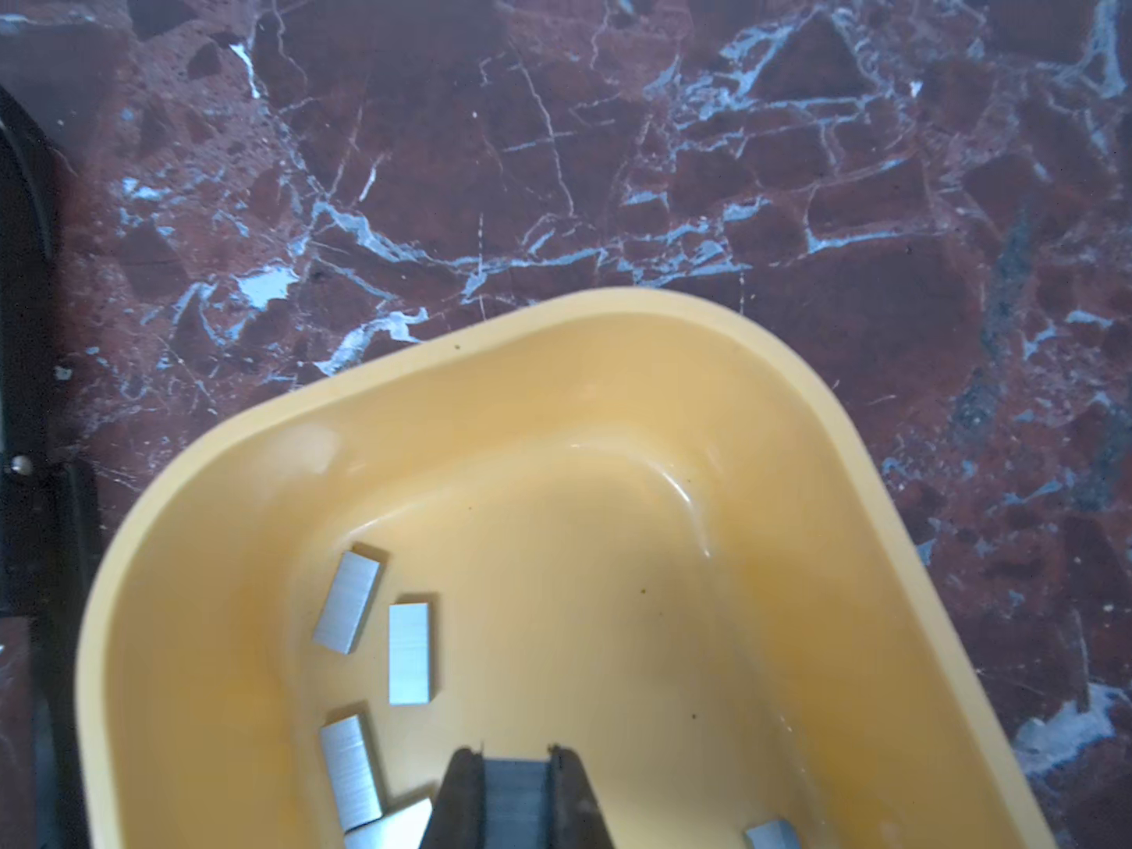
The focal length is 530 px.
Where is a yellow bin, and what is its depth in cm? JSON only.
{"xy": [602, 473], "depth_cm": 17.0}
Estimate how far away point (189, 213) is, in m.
0.200
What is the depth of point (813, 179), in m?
0.193
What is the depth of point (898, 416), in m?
0.175
